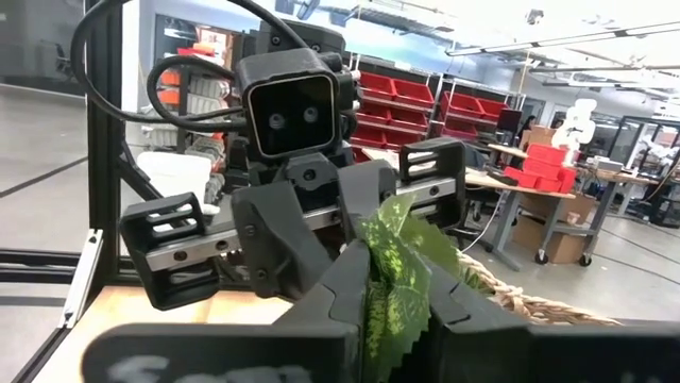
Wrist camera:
The point at column 284, row 133 and the point at column 426, row 97: which of them is farther from the lens? Format: JSON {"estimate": "point at column 426, row 97"}
Which is the more distant of the point at column 601, row 167 and the point at column 52, row 234? Format: JSON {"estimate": "point at column 601, row 167"}
Quick one: the point at column 628, row 51 or the point at column 476, row 235, which is farther out from the camera? Format: JSON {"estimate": "point at column 628, row 51"}
What's the camera depth reading for the point at column 17, row 53? I need it in m. Round it. Format: JSON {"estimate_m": 4.2}
Could you work out the distance between the point at column 426, row 97 and the point at column 628, row 51? I need it in m. Round it. Format: JSON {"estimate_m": 2.6}
how far apart the point at column 52, row 234 and the point at column 284, row 133
I need it in m. Round it. Format: JSON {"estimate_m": 2.6}
